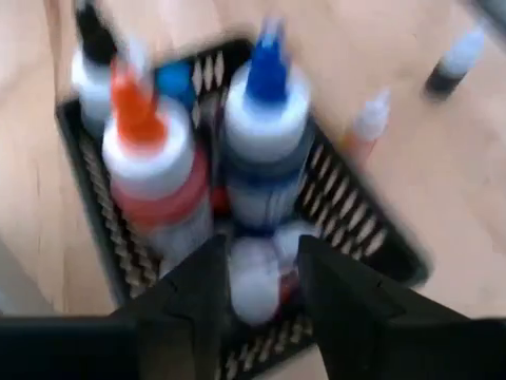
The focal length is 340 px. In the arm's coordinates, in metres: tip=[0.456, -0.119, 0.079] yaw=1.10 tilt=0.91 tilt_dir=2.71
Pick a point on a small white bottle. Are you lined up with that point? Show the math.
Small white bottle: pixel (247, 301)
Spot straight below the gripper: (262, 294)
Offset right in the picture ≈ -0.007 m
Offset up in the picture ≈ -0.002 m
Picture right, in the arm's axes = (cos(yaw), sin(yaw)) = (cos(1.10), sin(1.10)) = (0.454, 0.891)
Picture up, in the arm's axes = (-sin(yaw), cos(yaw)) = (-0.891, 0.454)
Move = offset right × picture right + offset up × picture up = -0.007 × (0.454, 0.891) + (-0.002) × (-0.891, 0.454) = (-0.001, -0.007) m
New position = tip + move = (0.456, -0.119) + (-0.001, -0.007) = (0.455, -0.126) m
Length of the move = √((-0.001)² + (-0.007)²) = 0.007 m
Lined up (within 0.02 m)? 0.007 < 0.02, so yes
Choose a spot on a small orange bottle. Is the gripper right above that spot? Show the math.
Small orange bottle: pixel (368, 122)
Spot straight below the gripper: (262, 294)
Offset right in the picture ≈ 0.060 m
Offset up in the picture ≈ 0.087 m
Picture right, in the arm's axes = (cos(yaw), sin(yaw)) = (cos(1.10), sin(1.10)) = (0.454, 0.891)
Picture up, in the arm's axes = (-sin(yaw), cos(yaw)) = (-0.891, 0.454)
Move = offset right × picture right + offset up × picture up = 0.060 × (0.454, 0.891) + 0.087 × (-0.891, 0.454) = (-0.050, 0.093) m
New position = tip + move = (0.456, -0.119) + (-0.050, 0.093) = (0.406, -0.026) m
Length of the move = √((-0.050)² + 0.093²) = 0.106 m
Lined up (within 0.02 m)? 0.106 ≥ 0.02, so no
